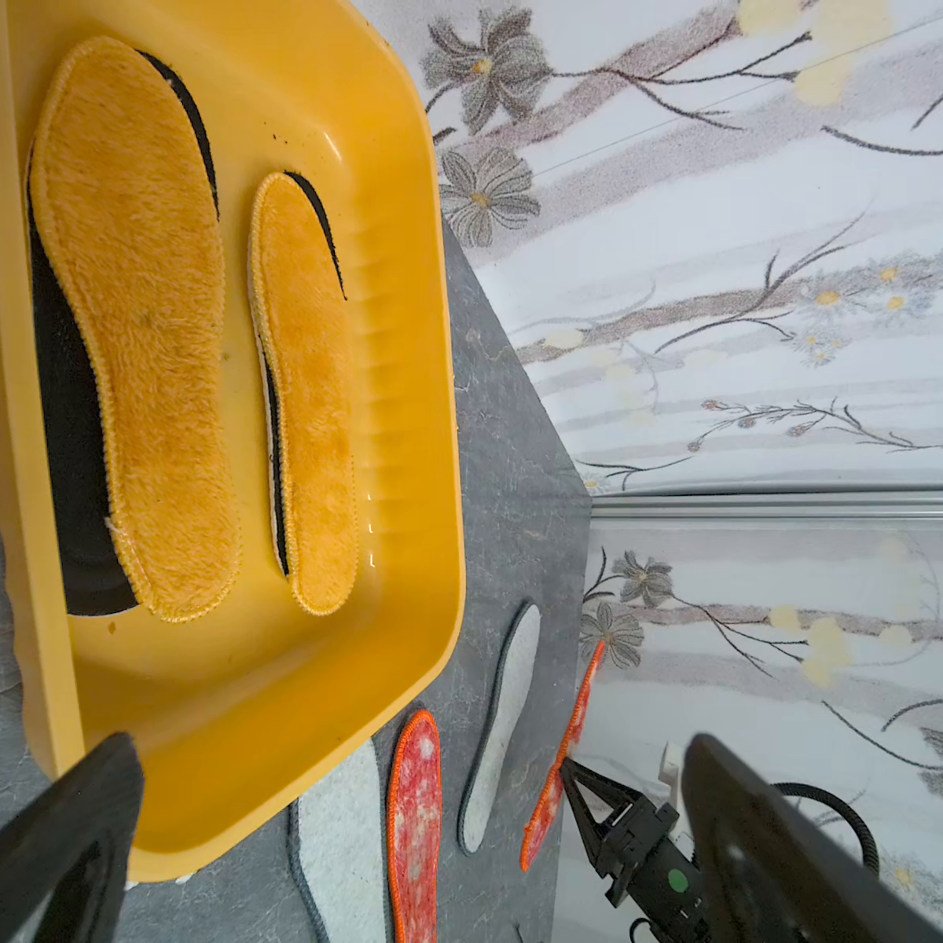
[request] To carry the black insole at pixel (97, 587) over to the red mottled insole at pixel (416, 757), should the arm head toward the left side of the frame?
[reply] No
[request] After the wrist spins the camera half a turn around its viewing axis, where would the red mottled insole at pixel (416, 757) be relative to the fluffy orange-yellow insole at pixel (123, 207): left or right?
[reply] Left
[request] Suppose the black insole at pixel (97, 587) and the red mottled insole at pixel (416, 757) traded spots. Would the black insole at pixel (97, 587) then be farther from the camera than the red mottled insole at pixel (416, 757)?
[reply] Yes
[request] Scanning the photo bottom row first and moving up, which gets encountered earlier, the red mottled insole at pixel (416, 757) or the black insole at pixel (97, 587)?
[reply] The red mottled insole
[request] With +z pointing forward from the camera, does the black insole at pixel (97, 587) have the greater z coordinate compared with the red mottled insole at pixel (416, 757)?
[reply] No
[request] Which of right or left would make the claim 'the black insole at pixel (97, 587) isn't on the gripper's ___' a lie, judging by the camera view?
[reply] Left
